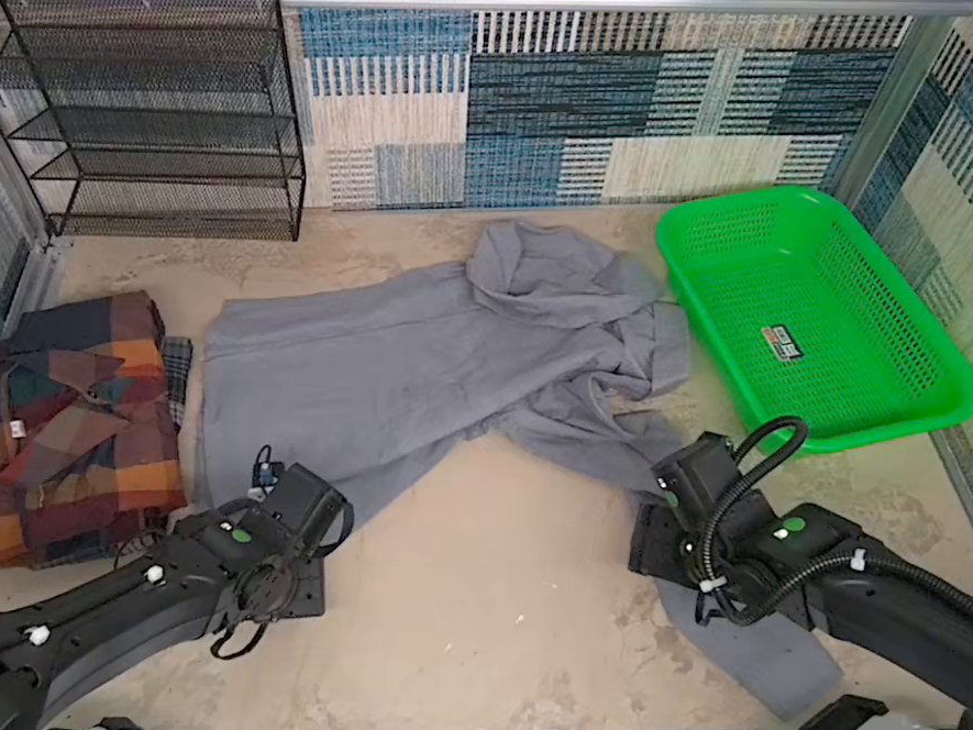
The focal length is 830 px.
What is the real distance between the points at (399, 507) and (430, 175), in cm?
49.8
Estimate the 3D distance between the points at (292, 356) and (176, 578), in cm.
51.8
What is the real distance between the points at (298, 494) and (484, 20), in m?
0.64
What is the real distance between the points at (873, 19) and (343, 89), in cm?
67.8
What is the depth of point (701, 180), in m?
1.25
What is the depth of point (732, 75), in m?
1.11
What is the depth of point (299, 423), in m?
1.01
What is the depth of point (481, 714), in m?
0.81
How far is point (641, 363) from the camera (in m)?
1.01
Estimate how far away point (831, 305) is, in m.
1.11
